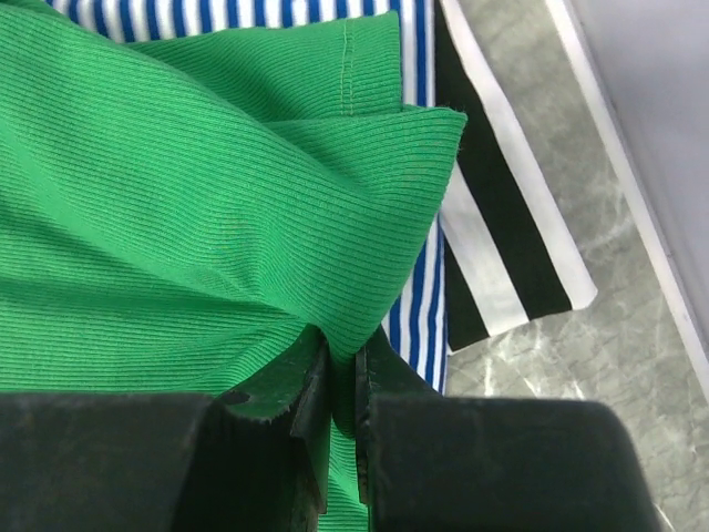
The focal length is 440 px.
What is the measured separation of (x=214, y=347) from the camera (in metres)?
0.157

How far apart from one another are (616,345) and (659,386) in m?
0.033

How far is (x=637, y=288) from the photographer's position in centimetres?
21.6

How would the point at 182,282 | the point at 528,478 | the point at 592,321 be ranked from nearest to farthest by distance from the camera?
the point at 528,478
the point at 182,282
the point at 592,321

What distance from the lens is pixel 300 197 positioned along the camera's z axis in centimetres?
11.9

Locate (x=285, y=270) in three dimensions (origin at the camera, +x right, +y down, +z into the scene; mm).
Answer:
(-22, 2, 125)

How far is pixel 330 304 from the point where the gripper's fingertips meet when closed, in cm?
3.3

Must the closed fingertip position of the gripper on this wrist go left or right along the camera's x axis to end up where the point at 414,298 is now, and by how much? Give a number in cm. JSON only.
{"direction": "right", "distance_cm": 2.8}

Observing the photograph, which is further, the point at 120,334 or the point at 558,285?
the point at 558,285

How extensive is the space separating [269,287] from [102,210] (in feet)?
0.223

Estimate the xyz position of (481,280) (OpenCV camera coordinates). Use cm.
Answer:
(5.6, 0.8, 20.5)

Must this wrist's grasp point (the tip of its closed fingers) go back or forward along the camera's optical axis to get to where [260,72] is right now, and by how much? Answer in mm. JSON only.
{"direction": "forward", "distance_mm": 18}

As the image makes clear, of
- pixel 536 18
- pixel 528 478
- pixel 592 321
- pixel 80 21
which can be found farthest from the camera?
pixel 592 321

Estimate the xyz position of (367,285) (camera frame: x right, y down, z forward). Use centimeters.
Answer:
(0.1, 0.6, 11.6)

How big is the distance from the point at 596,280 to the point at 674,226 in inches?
1.80

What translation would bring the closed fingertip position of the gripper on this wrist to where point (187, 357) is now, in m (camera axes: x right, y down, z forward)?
(-0.058, 0.015, 0.008)

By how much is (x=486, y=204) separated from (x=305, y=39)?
4.14 inches

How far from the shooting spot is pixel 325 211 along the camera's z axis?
117mm

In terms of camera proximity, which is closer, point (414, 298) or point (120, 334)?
point (120, 334)

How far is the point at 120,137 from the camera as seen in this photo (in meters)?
0.144

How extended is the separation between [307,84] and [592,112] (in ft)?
0.450

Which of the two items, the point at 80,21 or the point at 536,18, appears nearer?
the point at 80,21

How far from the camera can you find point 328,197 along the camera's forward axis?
0.117m

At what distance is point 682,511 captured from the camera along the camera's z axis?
234 mm

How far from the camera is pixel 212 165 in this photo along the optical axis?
0.432 ft

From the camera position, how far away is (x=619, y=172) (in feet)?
0.686
